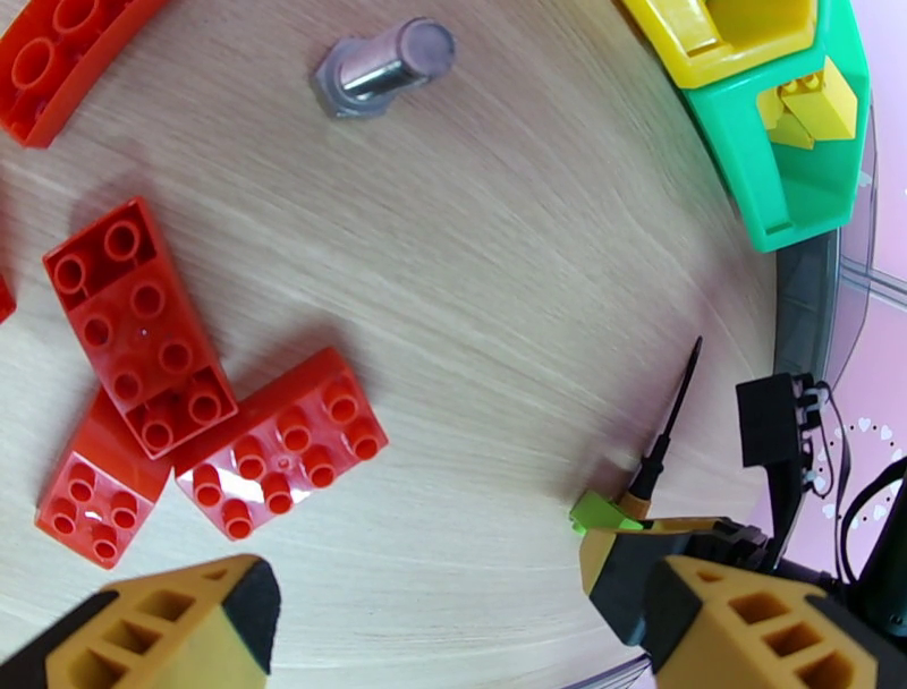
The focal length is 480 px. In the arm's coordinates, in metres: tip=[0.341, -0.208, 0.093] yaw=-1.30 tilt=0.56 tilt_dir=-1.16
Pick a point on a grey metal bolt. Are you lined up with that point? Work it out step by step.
Grey metal bolt: at (363, 73)
Spot straight below the gripper: (352, 445)
Error right in the image ≈ 0.005 m
Error up in the image ≈ 0.103 m
Image right, in the arm's axes = (cos(yaw), sin(yaw)) = (cos(-1.30), sin(-1.30)) = (0.267, -0.964)
Image up, in the arm's axes = (-sin(yaw), cos(yaw)) = (0.964, 0.267)
Move = error right × image right + error up × image up = 0.005 × (0.267, -0.964) + 0.103 × (0.964, 0.267) = (0.101, 0.023) m
New position = tip + move = (0.341, -0.208) + (0.101, 0.023) = (0.442, -0.185) m
Length of the move = √(0.101² + 0.023²) = 0.104 m
Lined up (within 0.02 m)? 0.104 ≥ 0.02, so no
